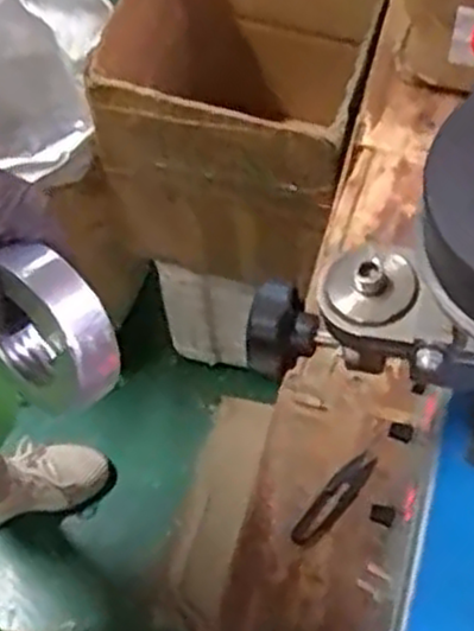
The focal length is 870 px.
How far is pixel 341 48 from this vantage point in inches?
45.02

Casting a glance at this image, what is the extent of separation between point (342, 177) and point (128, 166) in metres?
0.304

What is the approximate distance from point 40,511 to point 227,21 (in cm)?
78.8

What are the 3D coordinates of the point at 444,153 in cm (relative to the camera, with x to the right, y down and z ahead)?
(8.9, -6.9, 37.4)

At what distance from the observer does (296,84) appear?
1.267 metres

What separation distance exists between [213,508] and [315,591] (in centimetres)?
73.0

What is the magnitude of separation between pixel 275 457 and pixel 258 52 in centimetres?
73.5

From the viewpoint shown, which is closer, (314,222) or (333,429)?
(333,429)

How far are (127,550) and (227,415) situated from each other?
0.273 metres

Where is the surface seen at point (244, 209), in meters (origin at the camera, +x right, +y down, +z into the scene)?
(0.010, -0.137, 1.141)

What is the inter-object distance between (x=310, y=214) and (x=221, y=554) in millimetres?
592

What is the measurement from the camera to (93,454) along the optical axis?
1.351m

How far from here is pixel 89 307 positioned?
1.594ft

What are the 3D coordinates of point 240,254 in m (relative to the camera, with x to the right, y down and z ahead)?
(0.005, -0.082, 1.182)

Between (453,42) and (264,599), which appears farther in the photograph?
(453,42)

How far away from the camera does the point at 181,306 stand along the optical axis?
4.467 ft

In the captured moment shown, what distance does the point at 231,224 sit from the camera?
1166mm

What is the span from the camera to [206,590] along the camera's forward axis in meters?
1.331

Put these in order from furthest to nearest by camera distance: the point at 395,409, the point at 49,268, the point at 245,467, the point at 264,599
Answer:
the point at 245,467, the point at 395,409, the point at 264,599, the point at 49,268

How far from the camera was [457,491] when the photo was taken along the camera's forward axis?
20.79 inches

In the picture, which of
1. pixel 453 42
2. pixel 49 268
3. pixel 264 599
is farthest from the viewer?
pixel 453 42

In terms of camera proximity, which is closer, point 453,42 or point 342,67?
point 453,42

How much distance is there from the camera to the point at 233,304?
123.2cm
